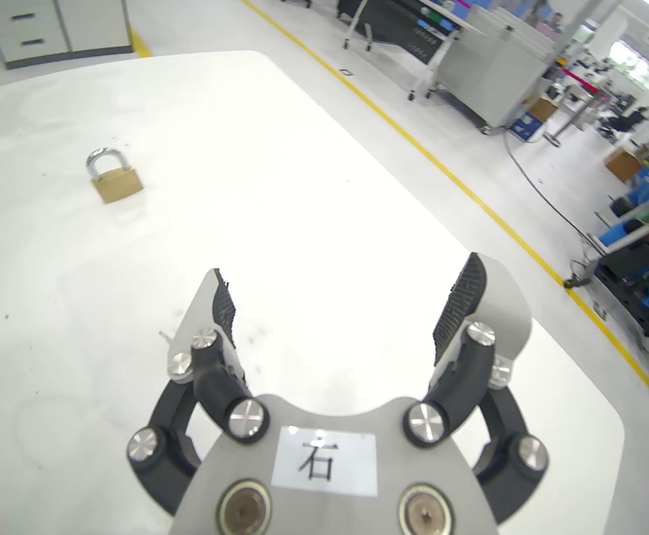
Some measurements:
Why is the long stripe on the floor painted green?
The long stripe on the floor is actually yellow, not green.

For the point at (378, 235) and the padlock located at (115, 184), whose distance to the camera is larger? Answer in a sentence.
The more distant is the point at (378, 235).

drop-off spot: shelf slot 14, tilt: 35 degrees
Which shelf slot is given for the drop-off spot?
Shelf slot 14.

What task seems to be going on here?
Probably getting ready to pick up a padlock.

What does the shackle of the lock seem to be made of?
It seems to be made of shiny, silver-coloured metal.

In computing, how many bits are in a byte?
Eight bits.

